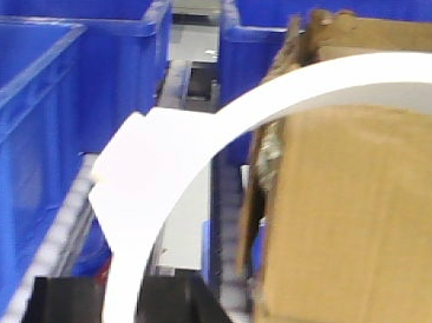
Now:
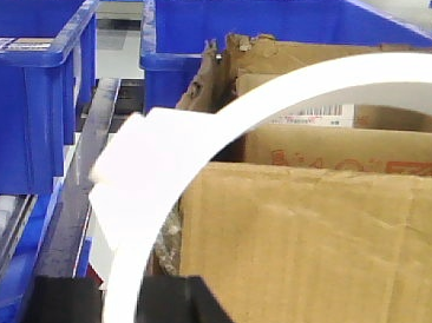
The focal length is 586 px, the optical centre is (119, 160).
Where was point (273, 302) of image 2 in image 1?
[356, 219]
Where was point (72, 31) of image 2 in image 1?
[160, 7]
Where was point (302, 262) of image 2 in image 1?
[385, 184]
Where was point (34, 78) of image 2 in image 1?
[128, 46]
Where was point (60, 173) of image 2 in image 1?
hidden
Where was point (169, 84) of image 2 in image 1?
[251, 55]
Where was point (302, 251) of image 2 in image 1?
[386, 174]
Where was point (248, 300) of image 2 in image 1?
[334, 216]
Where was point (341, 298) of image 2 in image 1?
[417, 217]
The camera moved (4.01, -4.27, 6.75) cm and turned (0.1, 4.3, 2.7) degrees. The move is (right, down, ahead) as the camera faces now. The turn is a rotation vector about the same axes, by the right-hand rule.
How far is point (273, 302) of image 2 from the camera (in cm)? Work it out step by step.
Same point in image 1: (356, 219)
Lens distortion: small
Corrected for the turn = (356, 219) rotated by (-0.1, -4.3, -2.7) degrees = (309, 209)
Disparity in y = 209 − 302 = -93 px
Pixels from centre = 209 − 160 = 49 px
Depth = (focal length × move down − pixels from centre × move ahead) ÷ disparity = (586 × (-4.27) − 49 × 6.75) ÷ (-93) = (-2502.22 − 330.75) ÷ (-93) = -2832.97 ÷ (-93) = 30.5 cm
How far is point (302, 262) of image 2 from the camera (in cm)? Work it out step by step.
Same point in image 1: (385, 184)
Lens distortion: small
Corrected for the turn = (385, 184) rotated by (-0.1, -4.3, -2.7) degrees = (334, 173)
Disparity in y = 173 − 262 = -89 px
Pixels from centre = 173 − 160 = 13 px
Depth = (focal length × move down − pixels from centre × move ahead) ÷ disparity = (586 × (-4.27) − 13 × 6.75) ÷ (-89) = (-2502.22 − 87.75) ÷ (-89) = -2589.97 ÷ (-89) = 29.1 cm
